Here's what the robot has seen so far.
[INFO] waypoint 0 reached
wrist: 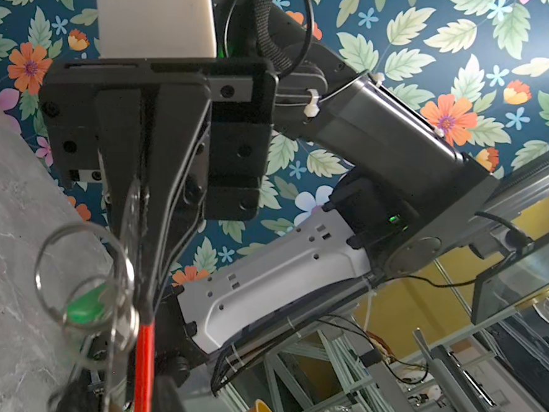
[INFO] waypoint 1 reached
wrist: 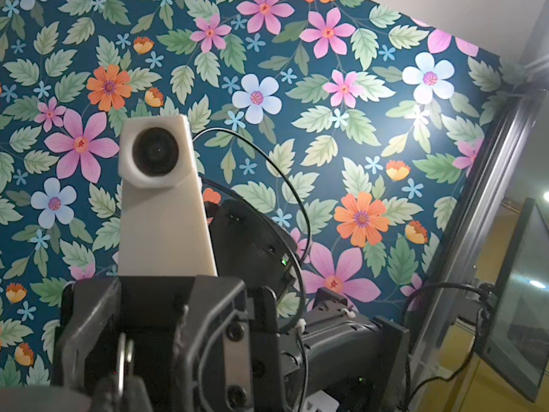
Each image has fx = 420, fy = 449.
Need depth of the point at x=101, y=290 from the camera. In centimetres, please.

16.8 cm.

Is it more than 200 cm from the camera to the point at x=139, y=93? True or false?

False.

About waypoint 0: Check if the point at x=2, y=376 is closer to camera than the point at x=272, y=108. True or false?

False.

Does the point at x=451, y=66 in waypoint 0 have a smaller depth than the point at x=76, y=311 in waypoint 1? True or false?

False.

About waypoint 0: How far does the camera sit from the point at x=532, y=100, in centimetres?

81.2 cm.

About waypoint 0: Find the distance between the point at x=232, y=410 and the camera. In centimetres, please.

84.9 cm.

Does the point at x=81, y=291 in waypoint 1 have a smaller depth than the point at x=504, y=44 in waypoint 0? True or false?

True.

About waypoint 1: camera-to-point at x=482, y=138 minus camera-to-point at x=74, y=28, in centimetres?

15.2 cm.

